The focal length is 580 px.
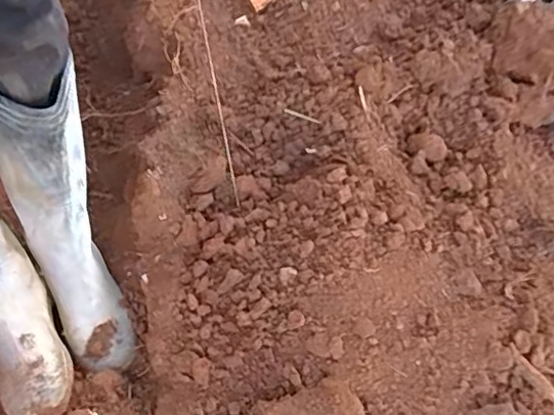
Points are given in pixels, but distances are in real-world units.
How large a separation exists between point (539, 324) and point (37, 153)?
57.9 cm

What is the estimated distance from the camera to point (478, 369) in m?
0.61

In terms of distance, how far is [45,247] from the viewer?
28.00 inches

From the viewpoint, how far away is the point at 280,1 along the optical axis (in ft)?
3.33

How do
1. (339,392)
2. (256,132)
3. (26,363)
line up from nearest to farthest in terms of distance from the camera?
(339,392) < (26,363) < (256,132)

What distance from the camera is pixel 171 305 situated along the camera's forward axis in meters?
0.70

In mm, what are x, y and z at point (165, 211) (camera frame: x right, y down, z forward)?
(-150, 8, 771)

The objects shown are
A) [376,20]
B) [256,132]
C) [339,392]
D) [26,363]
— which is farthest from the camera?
[376,20]

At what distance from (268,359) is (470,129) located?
45.8cm

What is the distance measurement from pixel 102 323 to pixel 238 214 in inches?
9.20

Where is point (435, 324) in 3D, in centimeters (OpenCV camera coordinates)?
(17.2, 13.0, 62.4)

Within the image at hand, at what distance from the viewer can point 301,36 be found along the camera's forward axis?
0.98 m

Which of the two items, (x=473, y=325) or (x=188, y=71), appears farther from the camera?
(x=188, y=71)

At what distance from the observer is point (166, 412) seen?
648 millimetres

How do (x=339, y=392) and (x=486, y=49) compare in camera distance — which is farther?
(x=486, y=49)

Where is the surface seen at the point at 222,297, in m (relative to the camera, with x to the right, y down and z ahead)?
(-0.067, 0.112, 0.689)

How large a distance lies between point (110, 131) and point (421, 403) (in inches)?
25.63

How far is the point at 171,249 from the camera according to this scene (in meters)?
0.75

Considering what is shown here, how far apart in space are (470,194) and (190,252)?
0.38 meters

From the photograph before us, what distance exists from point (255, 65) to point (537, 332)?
563 mm

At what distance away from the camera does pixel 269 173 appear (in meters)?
0.82

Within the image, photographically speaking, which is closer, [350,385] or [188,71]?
[350,385]

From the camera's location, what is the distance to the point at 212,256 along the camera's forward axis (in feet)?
2.37
